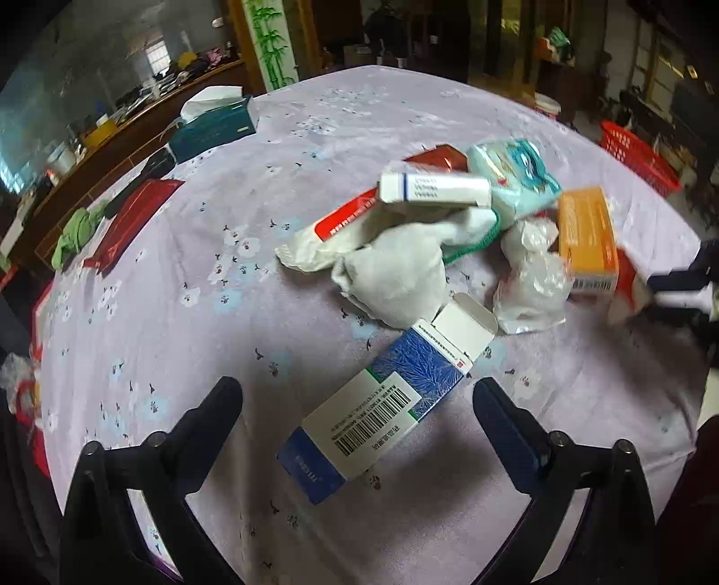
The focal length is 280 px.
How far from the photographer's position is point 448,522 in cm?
10.4

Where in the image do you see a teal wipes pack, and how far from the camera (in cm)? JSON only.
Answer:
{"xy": [512, 176], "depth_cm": 14.2}

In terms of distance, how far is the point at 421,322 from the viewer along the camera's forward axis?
12.8 centimetres

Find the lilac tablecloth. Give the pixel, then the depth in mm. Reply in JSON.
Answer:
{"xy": [189, 342], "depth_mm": 175}

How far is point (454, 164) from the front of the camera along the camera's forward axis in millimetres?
210

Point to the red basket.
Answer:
[638, 153]

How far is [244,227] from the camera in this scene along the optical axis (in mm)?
230

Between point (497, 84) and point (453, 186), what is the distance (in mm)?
2238

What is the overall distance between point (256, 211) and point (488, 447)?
0.858 feet

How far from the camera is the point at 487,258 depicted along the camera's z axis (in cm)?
18.6

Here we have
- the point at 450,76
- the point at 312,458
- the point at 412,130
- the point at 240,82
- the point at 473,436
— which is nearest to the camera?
the point at 312,458

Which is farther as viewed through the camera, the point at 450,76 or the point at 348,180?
the point at 450,76

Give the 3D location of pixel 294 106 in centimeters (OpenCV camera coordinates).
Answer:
(-11.5, -34.8, 40.2)

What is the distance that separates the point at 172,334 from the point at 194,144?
334 mm

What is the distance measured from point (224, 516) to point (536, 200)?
278 mm

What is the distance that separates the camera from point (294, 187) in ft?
0.83

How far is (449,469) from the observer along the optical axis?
4.72 inches

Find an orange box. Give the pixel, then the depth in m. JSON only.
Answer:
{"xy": [587, 234], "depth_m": 0.145}

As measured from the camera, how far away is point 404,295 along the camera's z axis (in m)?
0.14

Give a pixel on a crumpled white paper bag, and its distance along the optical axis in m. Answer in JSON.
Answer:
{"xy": [396, 275], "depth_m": 0.132}

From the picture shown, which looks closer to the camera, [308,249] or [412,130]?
[308,249]

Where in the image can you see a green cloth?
(77, 234)

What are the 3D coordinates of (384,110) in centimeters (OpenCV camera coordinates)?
(4.1, -28.5, 34.5)
